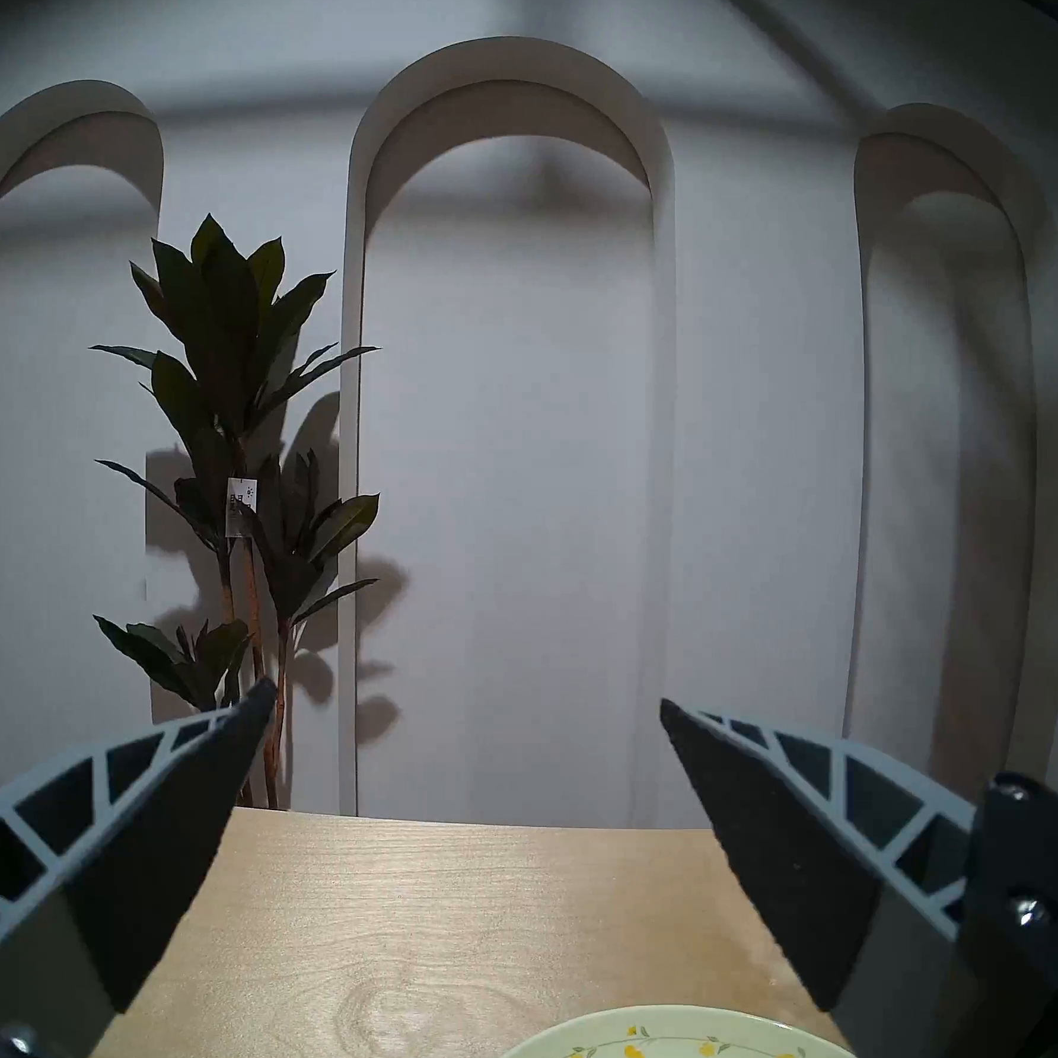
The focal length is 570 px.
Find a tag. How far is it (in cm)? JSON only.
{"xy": [242, 490], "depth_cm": 119.3}
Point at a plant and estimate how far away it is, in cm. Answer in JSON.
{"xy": [216, 298], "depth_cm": 102.1}
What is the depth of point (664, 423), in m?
1.424
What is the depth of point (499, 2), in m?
1.266
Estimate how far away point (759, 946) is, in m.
0.290
